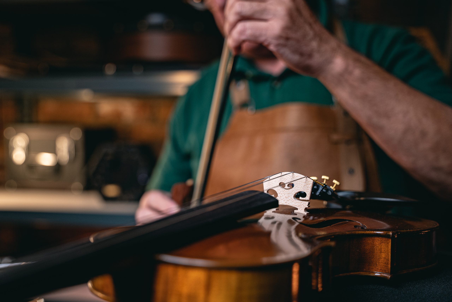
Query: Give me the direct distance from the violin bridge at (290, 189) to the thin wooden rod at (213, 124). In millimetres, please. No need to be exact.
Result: 223 millimetres.
